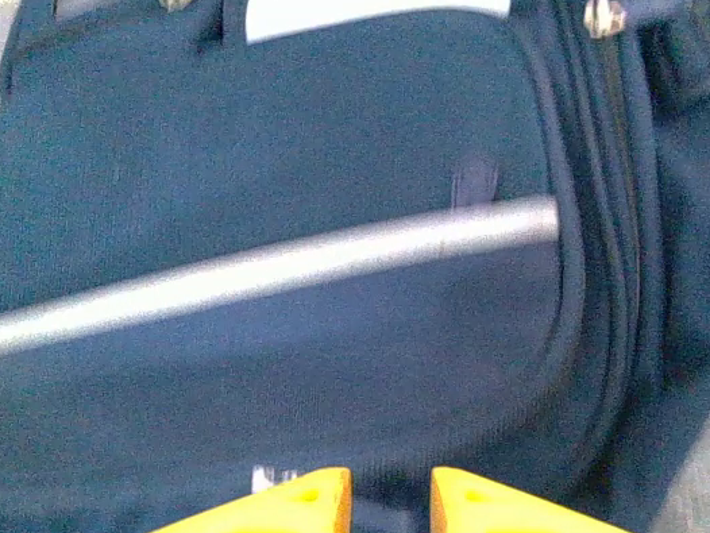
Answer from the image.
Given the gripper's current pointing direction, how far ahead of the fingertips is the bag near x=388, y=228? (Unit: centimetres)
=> 8.9
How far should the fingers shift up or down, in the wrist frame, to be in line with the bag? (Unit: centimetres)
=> up by 1.9
